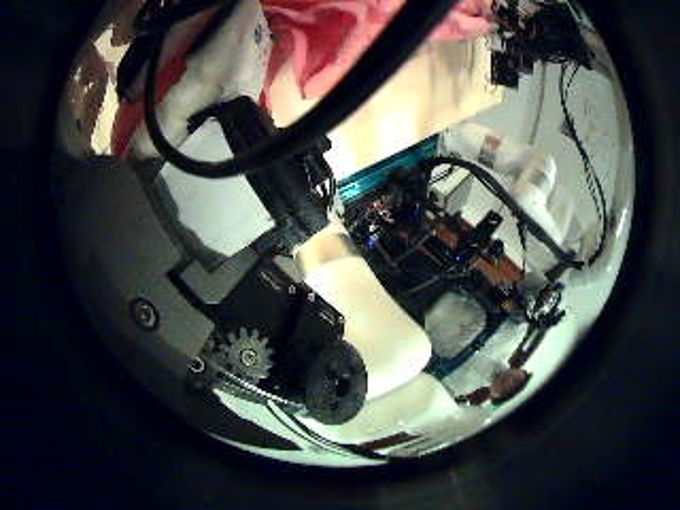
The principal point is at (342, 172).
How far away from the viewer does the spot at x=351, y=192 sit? Approximately 36.4 cm.
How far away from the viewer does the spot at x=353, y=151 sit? Approximately 25.9 cm.
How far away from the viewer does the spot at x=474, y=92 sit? Approximately 32.9 cm.
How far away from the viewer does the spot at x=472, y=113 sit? Approximately 36.7 cm.
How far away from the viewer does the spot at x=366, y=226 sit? Approximately 52.8 cm.
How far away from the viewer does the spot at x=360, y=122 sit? Approximately 23.7 cm.
